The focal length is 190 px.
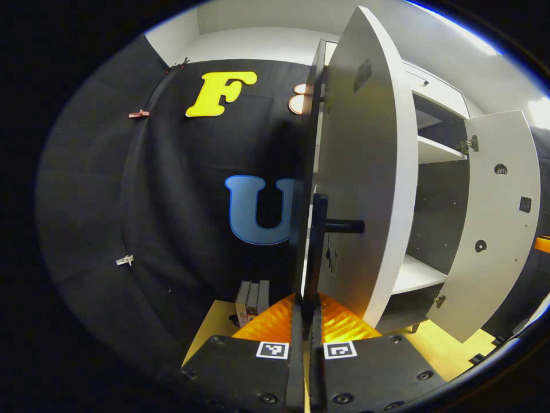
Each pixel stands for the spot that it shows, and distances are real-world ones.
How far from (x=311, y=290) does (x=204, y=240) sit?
719mm

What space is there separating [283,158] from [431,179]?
1.989 ft

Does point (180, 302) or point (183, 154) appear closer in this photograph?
point (183, 154)

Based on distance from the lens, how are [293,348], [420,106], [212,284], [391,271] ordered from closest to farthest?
[293,348] → [391,271] → [420,106] → [212,284]

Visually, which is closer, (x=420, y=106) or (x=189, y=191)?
(x=420, y=106)

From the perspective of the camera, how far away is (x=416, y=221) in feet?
1.96

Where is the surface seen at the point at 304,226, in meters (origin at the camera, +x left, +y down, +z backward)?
(-0.051, 0.041, -0.317)

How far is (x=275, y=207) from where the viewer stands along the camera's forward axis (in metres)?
0.73

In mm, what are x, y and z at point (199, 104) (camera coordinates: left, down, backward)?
(363, -511, -653)

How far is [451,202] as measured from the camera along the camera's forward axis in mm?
399

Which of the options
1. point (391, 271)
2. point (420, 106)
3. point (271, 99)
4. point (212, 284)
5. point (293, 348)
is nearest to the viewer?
point (293, 348)

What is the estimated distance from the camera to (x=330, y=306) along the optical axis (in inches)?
4.06

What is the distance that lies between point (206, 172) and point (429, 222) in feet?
3.00

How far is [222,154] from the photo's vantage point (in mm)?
698

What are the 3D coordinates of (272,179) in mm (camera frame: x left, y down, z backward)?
(12, -122, -719)

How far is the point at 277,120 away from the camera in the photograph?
2.270 ft

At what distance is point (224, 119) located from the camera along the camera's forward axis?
0.68 m

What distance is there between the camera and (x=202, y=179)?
2.320 feet

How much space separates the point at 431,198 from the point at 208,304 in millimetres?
1168

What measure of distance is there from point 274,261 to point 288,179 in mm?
397

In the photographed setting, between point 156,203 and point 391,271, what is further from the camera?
point 156,203

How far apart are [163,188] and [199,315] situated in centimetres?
76.7

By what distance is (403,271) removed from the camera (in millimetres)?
481
